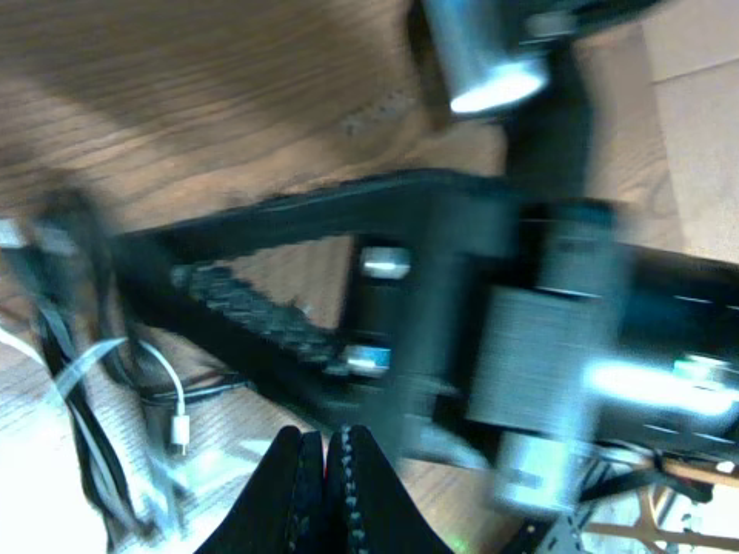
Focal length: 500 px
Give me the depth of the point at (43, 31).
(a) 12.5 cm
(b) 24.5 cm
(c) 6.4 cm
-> b
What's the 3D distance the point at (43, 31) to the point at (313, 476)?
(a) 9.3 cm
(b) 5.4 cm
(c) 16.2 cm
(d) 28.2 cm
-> d
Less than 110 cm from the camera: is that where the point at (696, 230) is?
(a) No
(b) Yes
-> b
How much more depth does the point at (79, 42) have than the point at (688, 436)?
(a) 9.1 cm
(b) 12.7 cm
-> b
